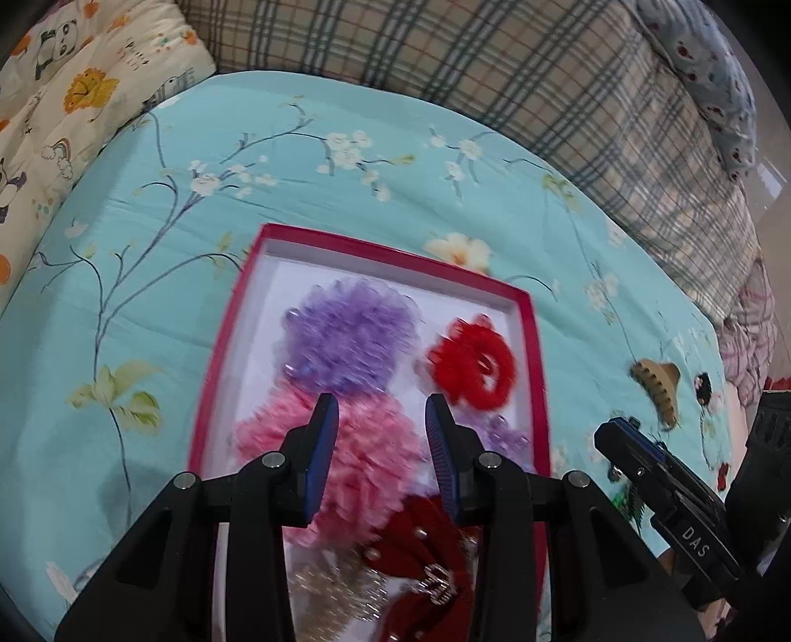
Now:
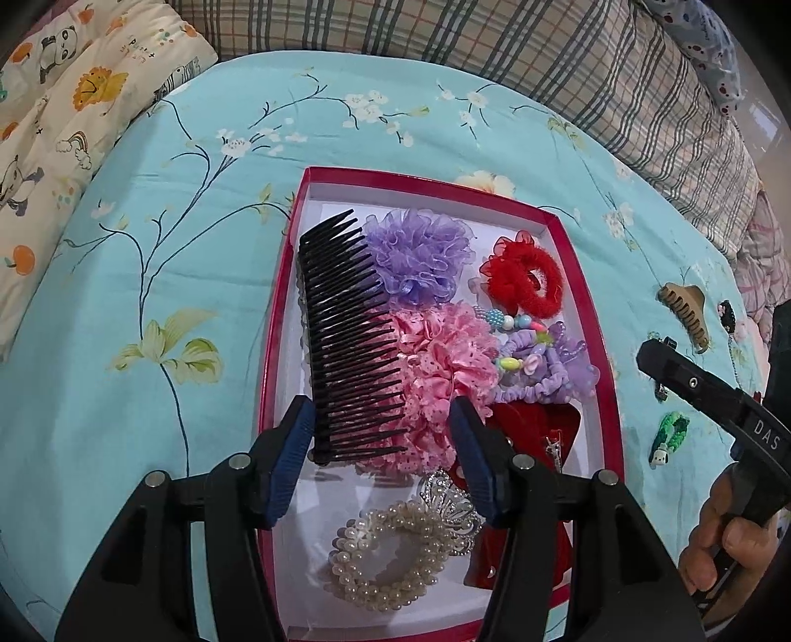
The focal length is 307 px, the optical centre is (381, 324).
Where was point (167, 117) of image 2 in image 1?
[148, 136]
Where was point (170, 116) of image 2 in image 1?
[151, 135]
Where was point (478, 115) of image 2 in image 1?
[467, 167]
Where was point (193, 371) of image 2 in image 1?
[137, 421]
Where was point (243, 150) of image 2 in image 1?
[212, 188]
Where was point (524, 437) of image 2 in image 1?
[440, 530]
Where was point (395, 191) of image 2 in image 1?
[354, 256]
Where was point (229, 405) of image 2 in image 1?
[166, 459]
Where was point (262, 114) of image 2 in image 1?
[238, 147]
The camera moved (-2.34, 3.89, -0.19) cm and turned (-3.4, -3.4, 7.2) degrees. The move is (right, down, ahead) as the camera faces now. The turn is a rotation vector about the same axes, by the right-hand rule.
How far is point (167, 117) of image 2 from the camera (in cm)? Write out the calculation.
In image 1: (148, 136)
Lens distortion: too large to triangulate
Depth ≈ 19.1 cm
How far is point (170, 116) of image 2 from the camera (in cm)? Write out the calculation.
In image 1: (151, 135)
Lens distortion: too large to triangulate
Depth ≈ 19.2 cm
